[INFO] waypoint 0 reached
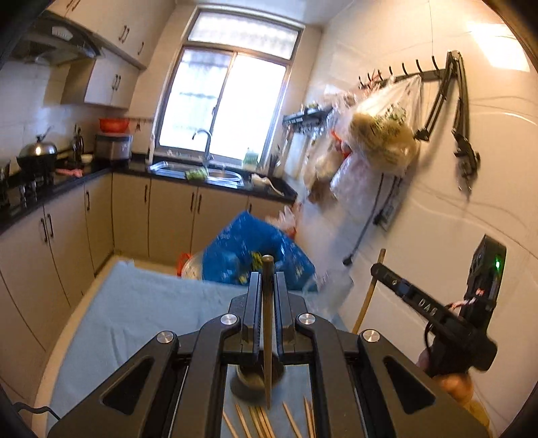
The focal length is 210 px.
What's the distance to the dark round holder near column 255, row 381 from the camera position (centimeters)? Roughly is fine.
approx. 26 centimetres
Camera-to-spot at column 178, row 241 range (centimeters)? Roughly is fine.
approx. 150 centimetres
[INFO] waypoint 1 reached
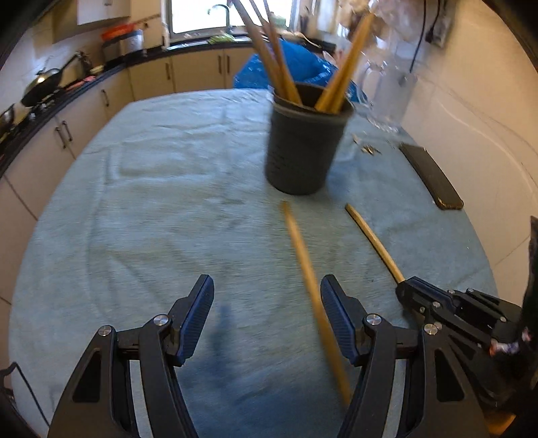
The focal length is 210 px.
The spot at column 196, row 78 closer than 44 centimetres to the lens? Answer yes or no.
no
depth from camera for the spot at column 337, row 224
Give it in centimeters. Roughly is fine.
approx. 20 centimetres
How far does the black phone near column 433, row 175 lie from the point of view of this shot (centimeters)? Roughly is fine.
approx. 27 centimetres
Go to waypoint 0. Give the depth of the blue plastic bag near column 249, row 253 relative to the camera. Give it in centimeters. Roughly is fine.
approx. 87 centimetres
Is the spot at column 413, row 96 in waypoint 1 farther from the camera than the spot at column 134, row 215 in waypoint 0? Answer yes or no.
no
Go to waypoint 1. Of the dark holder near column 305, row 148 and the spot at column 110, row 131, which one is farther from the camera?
the spot at column 110, row 131
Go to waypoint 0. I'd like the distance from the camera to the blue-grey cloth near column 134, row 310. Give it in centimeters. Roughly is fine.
approx. 39 centimetres
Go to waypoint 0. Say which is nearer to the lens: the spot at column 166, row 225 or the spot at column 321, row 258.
the spot at column 321, row 258
